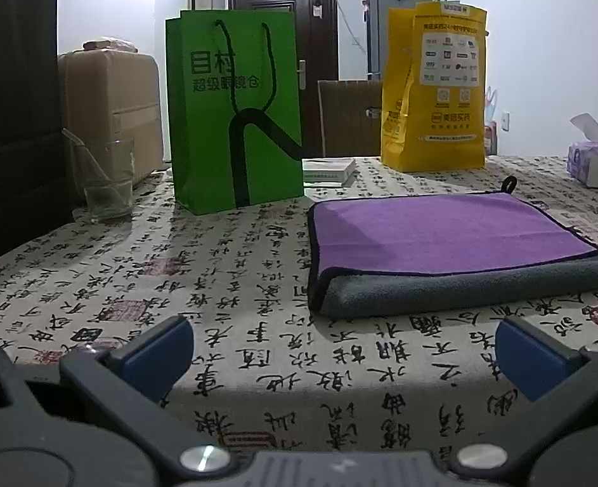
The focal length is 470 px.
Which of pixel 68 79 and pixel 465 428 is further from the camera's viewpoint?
pixel 68 79

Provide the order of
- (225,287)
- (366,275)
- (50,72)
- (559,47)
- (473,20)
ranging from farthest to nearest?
(559,47) → (473,20) → (50,72) → (225,287) → (366,275)

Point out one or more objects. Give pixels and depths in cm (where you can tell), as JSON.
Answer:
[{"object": "table", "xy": [221, 289], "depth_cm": 39.8}, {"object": "glass", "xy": [107, 181]}, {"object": "green bag", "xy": [234, 105], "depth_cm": 60.5}, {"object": "yellow bag", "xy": [434, 86], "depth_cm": 76.4}, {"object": "purple towel", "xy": [443, 235], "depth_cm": 48.9}]

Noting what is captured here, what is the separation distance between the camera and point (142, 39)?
2784mm

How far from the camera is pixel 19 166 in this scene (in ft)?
1.64

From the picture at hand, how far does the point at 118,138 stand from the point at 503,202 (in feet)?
1.84

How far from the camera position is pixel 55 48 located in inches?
20.92

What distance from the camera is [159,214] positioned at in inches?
24.63

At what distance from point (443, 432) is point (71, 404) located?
0.23 m

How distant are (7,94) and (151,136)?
393mm

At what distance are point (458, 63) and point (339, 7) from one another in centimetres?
441.1

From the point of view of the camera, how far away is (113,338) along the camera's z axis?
0.32 metres

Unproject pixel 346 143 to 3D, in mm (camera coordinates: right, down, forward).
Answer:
(157, -334, 1554)

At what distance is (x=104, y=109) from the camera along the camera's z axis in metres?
0.63

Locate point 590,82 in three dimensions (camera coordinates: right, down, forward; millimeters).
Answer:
(956, -520, 1279)

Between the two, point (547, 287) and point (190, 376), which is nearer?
point (190, 376)

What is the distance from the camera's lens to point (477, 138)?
32.53 inches

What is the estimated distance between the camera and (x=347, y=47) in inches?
173.14
